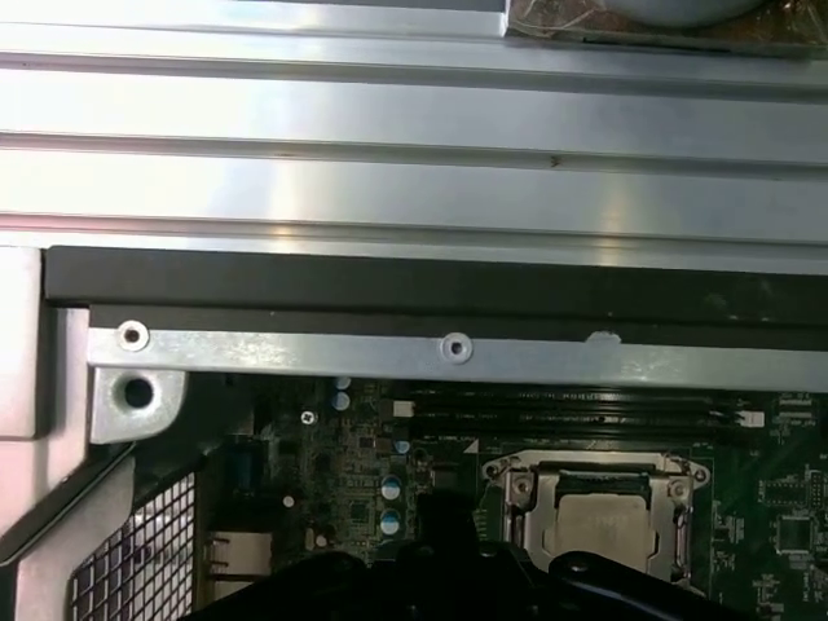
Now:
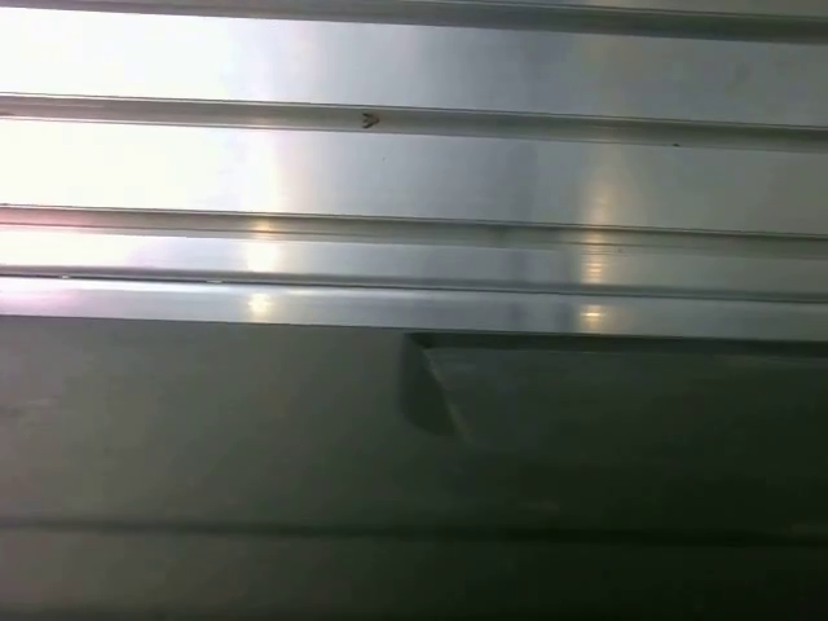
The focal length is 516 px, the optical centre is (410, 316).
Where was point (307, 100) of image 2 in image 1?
[516, 147]
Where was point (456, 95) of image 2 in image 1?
[623, 144]
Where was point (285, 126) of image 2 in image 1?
[498, 165]
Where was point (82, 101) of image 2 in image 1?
[352, 146]
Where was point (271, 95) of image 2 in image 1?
[490, 143]
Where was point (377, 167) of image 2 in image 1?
[563, 195]
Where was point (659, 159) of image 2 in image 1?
[767, 190]
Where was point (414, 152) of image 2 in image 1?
[591, 184]
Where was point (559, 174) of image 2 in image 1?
[694, 200]
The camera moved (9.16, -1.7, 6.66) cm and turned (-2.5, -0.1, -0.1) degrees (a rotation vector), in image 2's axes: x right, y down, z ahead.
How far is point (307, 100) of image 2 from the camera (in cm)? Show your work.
Match in image 1: (516, 147)
Lens distortion: small
Corrected for the turn = (516, 147) rotated by (2.5, 0.1, 0.1) degrees = (519, 122)
Shift in x = 519 - 307 = 212 px
Pixels from centre = 519 - 410 = 109 px
Depth = (focal length * move right - pixels from centre * move ahead) / shift = (516 * 9.16 - 109 * 6.66) / 212 = (4726.56 - 725.94) / 212 = 4000.62 / 212 = 18.9 cm
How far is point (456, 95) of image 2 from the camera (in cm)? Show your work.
Match in image 1: (623, 144)
Lens distortion: small
Corrected for the turn = (623, 144) rotated by (2.5, 0.1, 0.1) degrees = (628, 119)
Shift in x = 628 - 456 = 172 px
Pixels from centre = 628 - 410 = 218 px
Depth = (focal length * move right - pixels from centre * move ahead) / shift = (516 * 9.16 - 218 * 6.66) / 172 = (4726.56 - 1451.88) / 172 = 3274.68 / 172 = 19.0 cm
